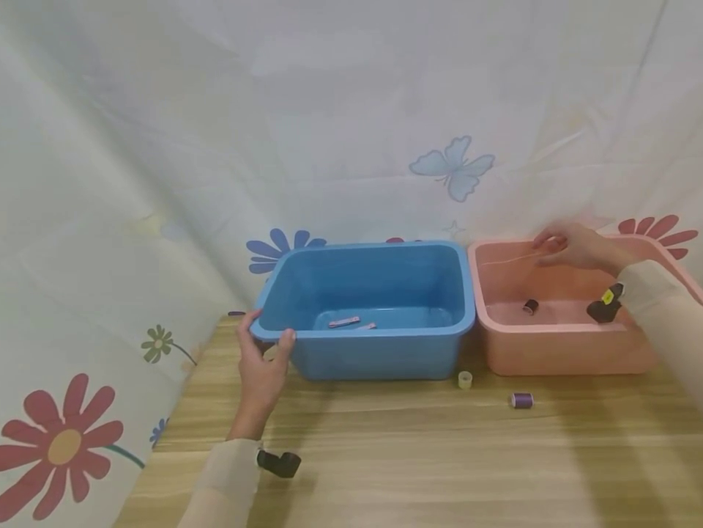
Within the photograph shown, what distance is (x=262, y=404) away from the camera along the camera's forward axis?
1.619 ft

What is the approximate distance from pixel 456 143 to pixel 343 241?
28.0 cm

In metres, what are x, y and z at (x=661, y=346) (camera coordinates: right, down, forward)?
(0.337, 0.099, 0.348)

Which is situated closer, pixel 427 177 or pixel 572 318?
pixel 427 177

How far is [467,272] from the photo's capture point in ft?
1.831

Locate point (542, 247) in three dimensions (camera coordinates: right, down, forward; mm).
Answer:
(339, -33, 598)

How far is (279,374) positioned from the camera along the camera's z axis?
50.3 centimetres

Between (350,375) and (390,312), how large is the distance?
17.0 centimetres

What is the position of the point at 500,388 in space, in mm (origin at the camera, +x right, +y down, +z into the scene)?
(249, 230, 570)

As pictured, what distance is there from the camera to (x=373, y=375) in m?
0.616

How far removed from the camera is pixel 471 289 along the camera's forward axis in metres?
0.527

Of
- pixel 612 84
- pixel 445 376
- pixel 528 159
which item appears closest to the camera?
pixel 612 84

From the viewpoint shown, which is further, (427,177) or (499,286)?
(499,286)

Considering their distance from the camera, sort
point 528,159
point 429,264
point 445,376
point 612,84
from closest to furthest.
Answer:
point 612,84
point 528,159
point 445,376
point 429,264

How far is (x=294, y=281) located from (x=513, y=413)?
1.469ft

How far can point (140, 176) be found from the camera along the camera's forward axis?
0.569m

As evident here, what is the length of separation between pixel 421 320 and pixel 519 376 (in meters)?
0.219

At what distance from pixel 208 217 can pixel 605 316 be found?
0.622m

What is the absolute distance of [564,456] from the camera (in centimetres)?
46.7

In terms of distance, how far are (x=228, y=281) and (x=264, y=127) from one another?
37.3 centimetres

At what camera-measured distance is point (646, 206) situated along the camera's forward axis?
52.7cm

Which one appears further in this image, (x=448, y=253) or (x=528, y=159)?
(x=448, y=253)

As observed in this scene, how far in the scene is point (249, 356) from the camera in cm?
52.0
